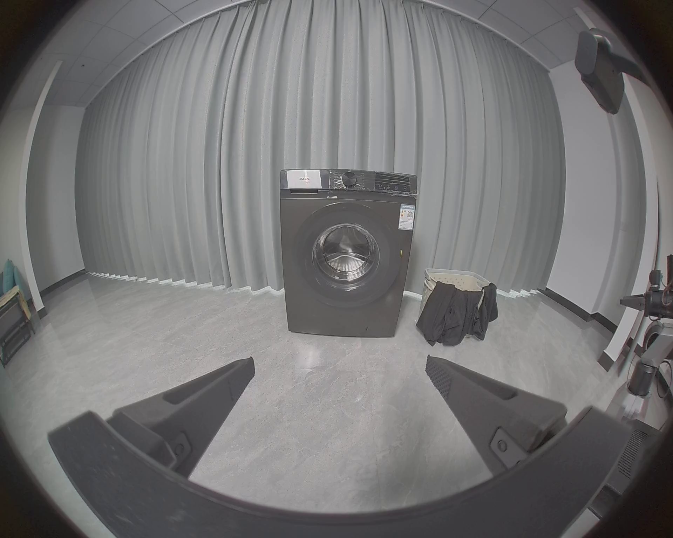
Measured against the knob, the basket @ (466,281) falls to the right in the image.
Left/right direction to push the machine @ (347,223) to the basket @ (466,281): right.
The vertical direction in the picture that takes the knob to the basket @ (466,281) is down.
